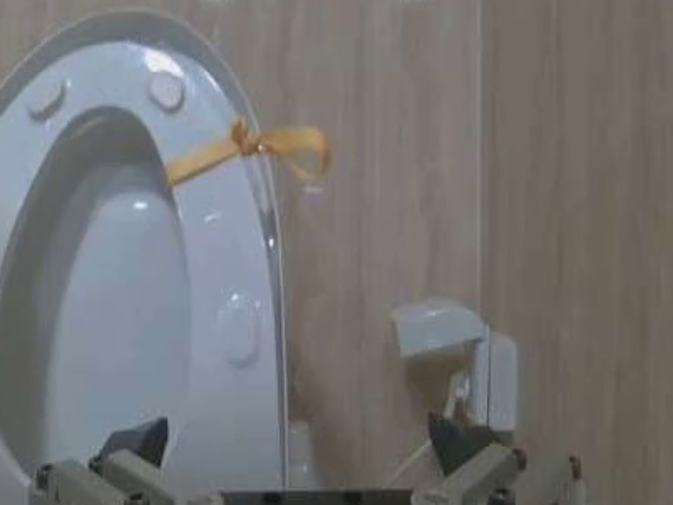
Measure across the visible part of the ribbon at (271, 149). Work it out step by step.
Physical span ≈ 13.9 cm
Edge pixels: (190, 152), (329, 147)
Span in the image = sqrt((329 - 190)^2 + (152 - 147)^2) = 139 px
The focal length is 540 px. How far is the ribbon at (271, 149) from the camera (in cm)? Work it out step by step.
Distance = focal length * physical span / span in the image = 540 * 13.9 / 139 = 54.0 cm
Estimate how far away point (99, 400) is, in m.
0.581
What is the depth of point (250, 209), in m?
0.527
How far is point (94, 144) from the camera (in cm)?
58.8
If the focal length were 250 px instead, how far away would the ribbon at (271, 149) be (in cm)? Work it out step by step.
Distance = focal length * physical span / span in the image = 250 * 13.9 / 139 = 25.0 cm
